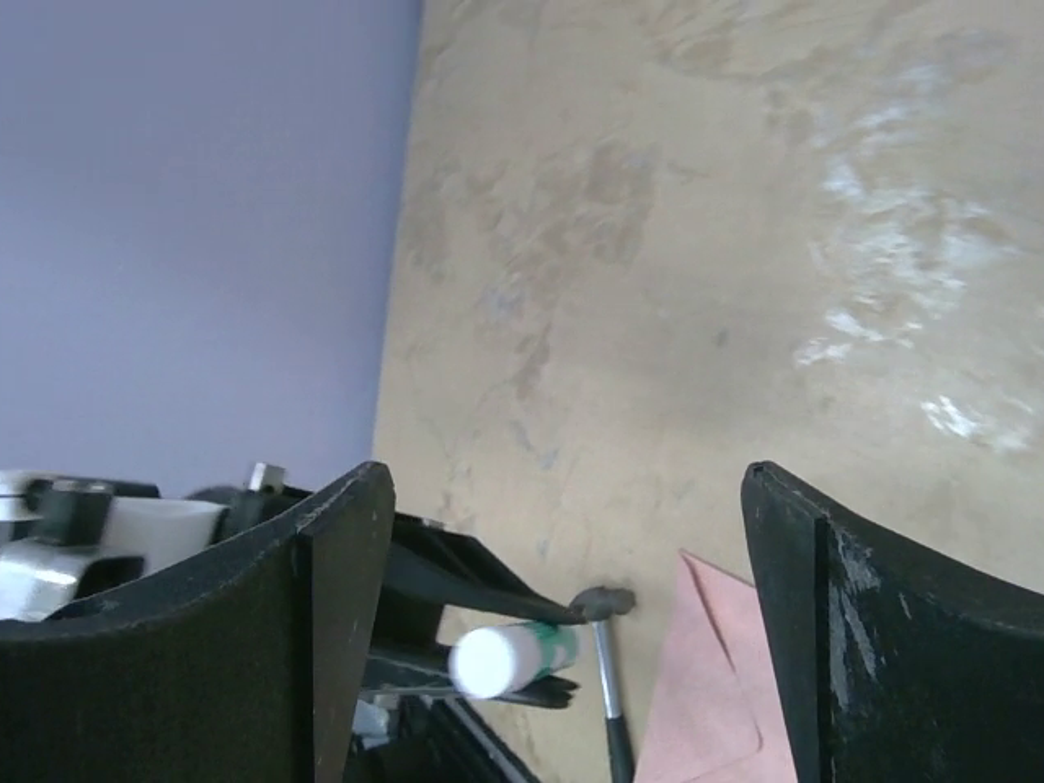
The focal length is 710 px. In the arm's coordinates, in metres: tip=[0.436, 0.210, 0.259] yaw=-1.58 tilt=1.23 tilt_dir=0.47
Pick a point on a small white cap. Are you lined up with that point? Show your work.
Small white cap: at (483, 659)
Going straight down, the gripper lands at: (1020, 526)
Gap right in the image ≈ -0.068 m
Gap up in the image ≈ -0.039 m
Image right, in the arm's axes = (cos(yaw), sin(yaw)) = (cos(-1.58), sin(-1.58)) = (-0.009, -1.000)
Image up, in the arm's axes = (-sin(yaw), cos(yaw)) = (1.000, -0.009)
Move = gap right × image right + gap up × image up = -0.068 × (-0.009, -1.000) + (-0.039) × (1.000, -0.009) = (-0.038, 0.068) m
New position = tip + move = (0.436, 0.210) + (-0.038, 0.068) = (0.398, 0.278) m
Length of the move = √((-0.038)² + 0.068²) = 0.078 m
Lined up (within 0.02 m)? 0.078 ≥ 0.02, so no
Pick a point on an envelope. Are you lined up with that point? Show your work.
Envelope: at (713, 734)
Going straight down, the gripper lands at: (1020, 526)
Gap right in the image ≈ -0.181 m
Gap up in the image ≈ -0.122 m
Image right, in the arm's axes = (cos(yaw), sin(yaw)) = (cos(-1.58), sin(-1.58)) = (-0.009, -1.000)
Image up, in the arm's axes = (-sin(yaw), cos(yaw)) = (1.000, -0.009)
Move = gap right × image right + gap up × image up = -0.181 × (-0.009, -1.000) + (-0.122) × (1.000, -0.009) = (-0.120, 0.182) m
New position = tip + move = (0.436, 0.210) + (-0.120, 0.182) = (0.316, 0.392) m
Length of the move = √((-0.120)² + 0.182²) = 0.218 m
Lined up (within 0.02 m)? 0.218 ≥ 0.02, so no
